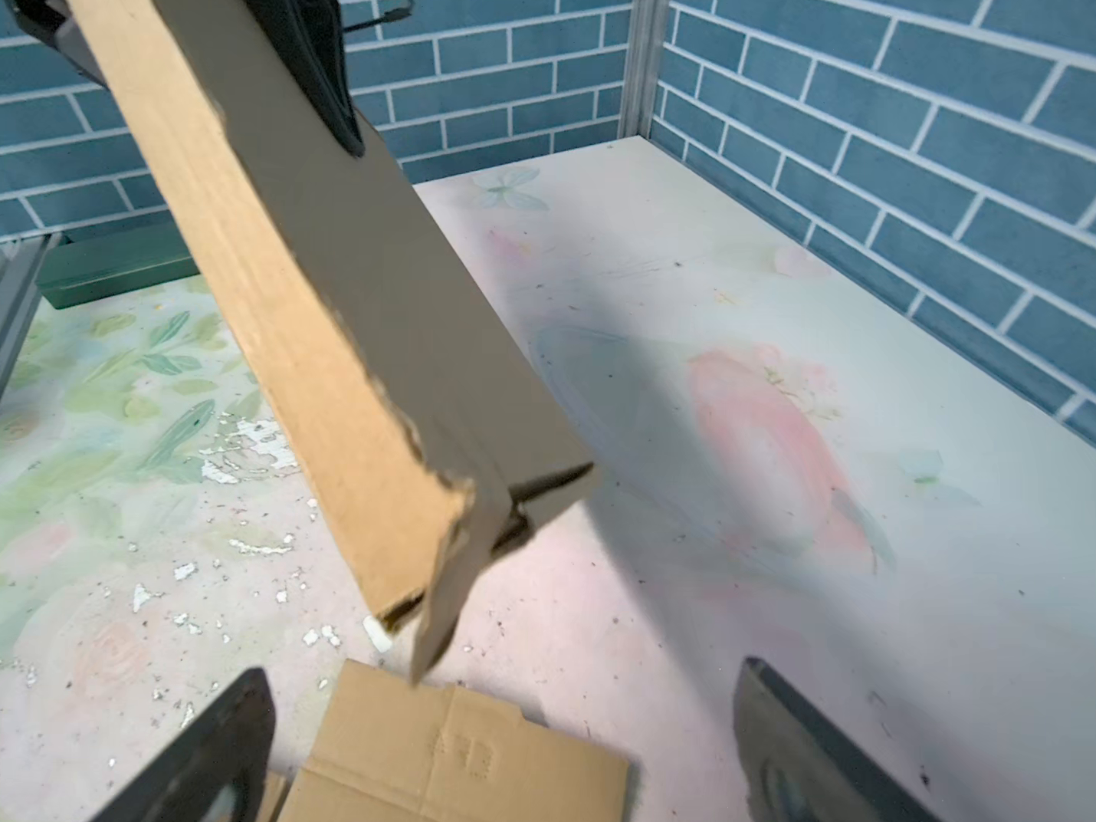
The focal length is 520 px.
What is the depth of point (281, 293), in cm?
10.9
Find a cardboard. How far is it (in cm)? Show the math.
Location: (428, 760)
Edges: (313, 746), (598, 746)
Span in the image = 598 - 313 = 285 px
Actual span ≈ 12.9 cm
Depth = focal length * actual span / span in the image = 520 * 12.9 / 285 = 23.5 cm
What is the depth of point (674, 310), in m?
0.454
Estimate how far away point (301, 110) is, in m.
0.168
